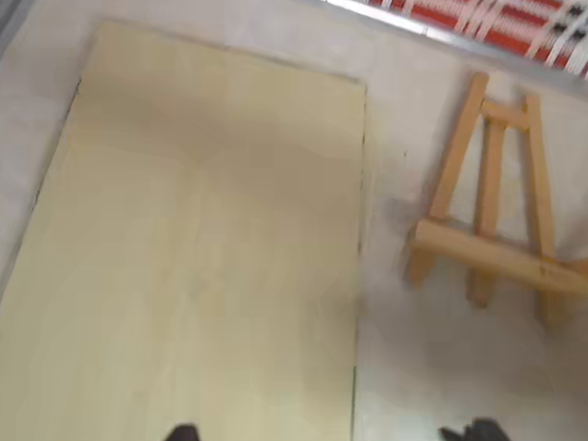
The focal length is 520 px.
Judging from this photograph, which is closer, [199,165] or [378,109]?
[199,165]

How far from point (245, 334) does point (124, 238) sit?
135mm

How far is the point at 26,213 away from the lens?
18.85 inches

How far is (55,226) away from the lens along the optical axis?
0.47m

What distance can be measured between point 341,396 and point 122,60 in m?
0.38

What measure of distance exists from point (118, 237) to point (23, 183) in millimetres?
99

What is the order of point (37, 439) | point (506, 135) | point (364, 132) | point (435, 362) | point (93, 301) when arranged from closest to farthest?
point (37, 439), point (93, 301), point (435, 362), point (364, 132), point (506, 135)

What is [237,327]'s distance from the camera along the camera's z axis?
47.5cm

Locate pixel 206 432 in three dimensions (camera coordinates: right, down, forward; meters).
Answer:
(-0.068, 0.155, 0.441)

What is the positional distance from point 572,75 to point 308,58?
0.41 m

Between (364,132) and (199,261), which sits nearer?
(199,261)

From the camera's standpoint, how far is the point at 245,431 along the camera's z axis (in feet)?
1.47

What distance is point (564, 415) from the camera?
515mm

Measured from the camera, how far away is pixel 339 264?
517 mm

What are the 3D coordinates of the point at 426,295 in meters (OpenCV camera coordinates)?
(0.137, 0.069, 0.531)

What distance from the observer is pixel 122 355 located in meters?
0.45

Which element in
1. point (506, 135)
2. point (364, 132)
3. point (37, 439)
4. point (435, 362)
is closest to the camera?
point (37, 439)

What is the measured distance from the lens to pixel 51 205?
0.48 meters

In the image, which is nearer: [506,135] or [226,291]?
[226,291]

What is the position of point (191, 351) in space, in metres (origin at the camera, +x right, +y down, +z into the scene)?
(-0.084, 0.101, 0.460)

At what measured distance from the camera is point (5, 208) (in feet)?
1.56

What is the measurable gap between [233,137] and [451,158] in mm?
244

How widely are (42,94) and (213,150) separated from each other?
0.17 metres
